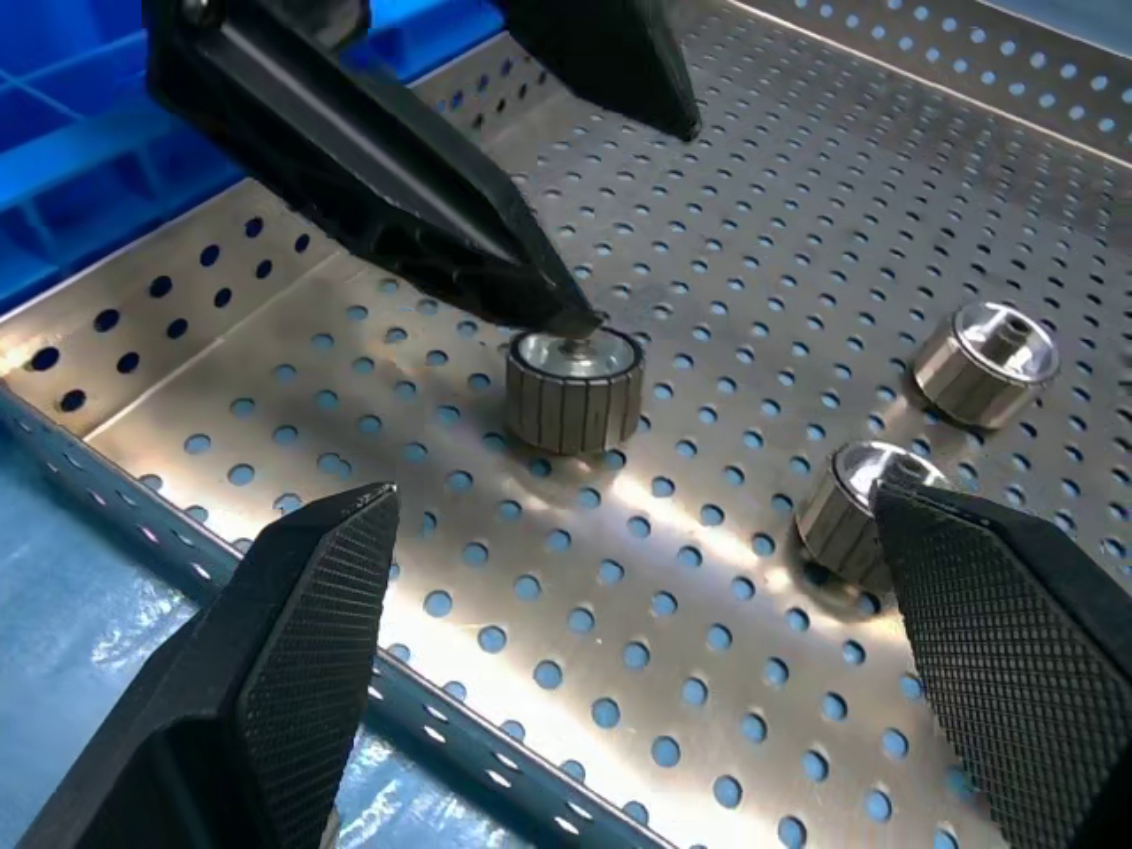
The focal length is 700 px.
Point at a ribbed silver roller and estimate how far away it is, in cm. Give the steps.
Location: (572, 388)
Opposite edges: (508, 391), (641, 391)
Apparent span = 641 - 508 = 133 px
Physical span ~ 3.5 cm
Depth = focal length * physical span / apparent span = 700 * 3.5 / 133 = 18.4 cm
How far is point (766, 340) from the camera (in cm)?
24.8
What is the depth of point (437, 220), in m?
0.115
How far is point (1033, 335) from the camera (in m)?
0.230
